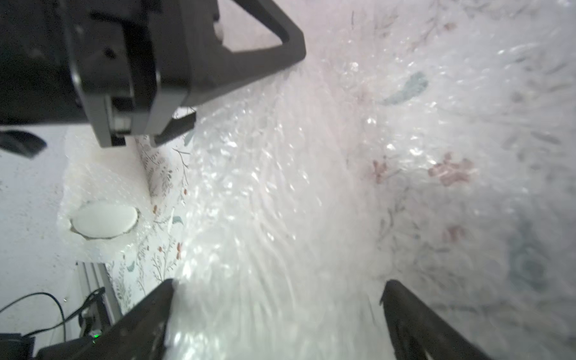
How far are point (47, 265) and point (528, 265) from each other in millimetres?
761

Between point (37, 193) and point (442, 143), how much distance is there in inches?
27.19

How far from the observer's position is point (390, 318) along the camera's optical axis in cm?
9.5

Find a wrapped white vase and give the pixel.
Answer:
[104, 219]

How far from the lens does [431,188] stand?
0.113m

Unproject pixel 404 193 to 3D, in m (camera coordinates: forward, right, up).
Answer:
(0.120, 0.064, -0.007)

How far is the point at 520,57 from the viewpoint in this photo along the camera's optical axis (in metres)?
0.102

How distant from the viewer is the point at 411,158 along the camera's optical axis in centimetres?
12.1

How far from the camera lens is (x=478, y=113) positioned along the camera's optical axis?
10.7cm

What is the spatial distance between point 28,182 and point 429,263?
26.82 inches

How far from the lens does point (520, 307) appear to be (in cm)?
8.9

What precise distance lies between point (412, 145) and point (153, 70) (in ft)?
0.425

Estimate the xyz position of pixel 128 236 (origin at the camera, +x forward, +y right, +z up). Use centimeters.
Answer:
(30.3, -22.9, -7.4)

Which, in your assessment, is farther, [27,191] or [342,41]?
[27,191]

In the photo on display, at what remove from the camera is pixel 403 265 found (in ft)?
0.376

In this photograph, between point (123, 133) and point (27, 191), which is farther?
point (27, 191)

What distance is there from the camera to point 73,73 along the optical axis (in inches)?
2.47

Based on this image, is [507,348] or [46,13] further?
[507,348]
